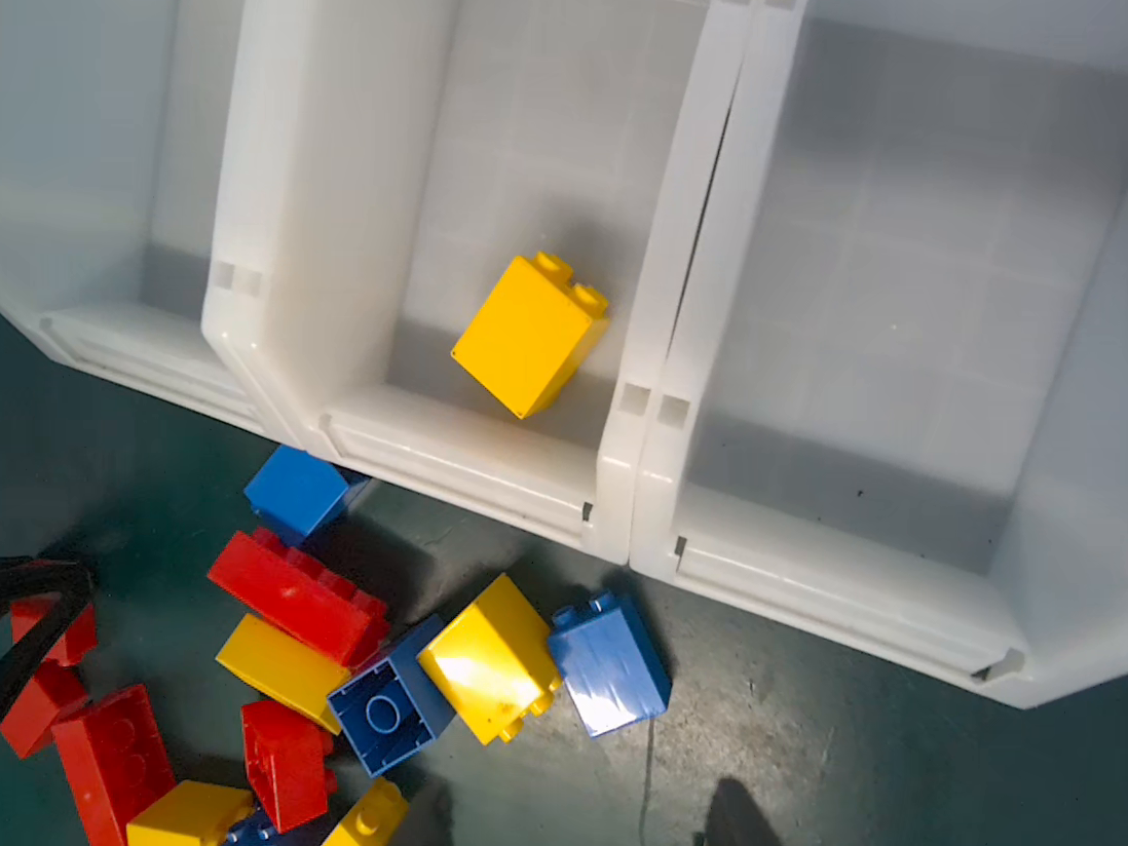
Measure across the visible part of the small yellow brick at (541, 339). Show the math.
Physical size: about 3.6 cm
Endpoints: (486, 299), (578, 366)
Size in the image = sqrt((578 - 486)^2 + (366 - 299)^2) = 114 px
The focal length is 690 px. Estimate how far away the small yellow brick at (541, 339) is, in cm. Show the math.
Depth = focal length * physical size / size in the image = 690 * 3.6 / 114 = 21.8 cm
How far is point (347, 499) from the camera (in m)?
0.275
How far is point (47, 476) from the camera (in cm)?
32.4
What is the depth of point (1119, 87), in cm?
19.9
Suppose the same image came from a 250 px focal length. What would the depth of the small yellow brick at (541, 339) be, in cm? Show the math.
Depth = focal length * physical size / size in the image = 250 * 3.6 / 114 = 7.9 cm
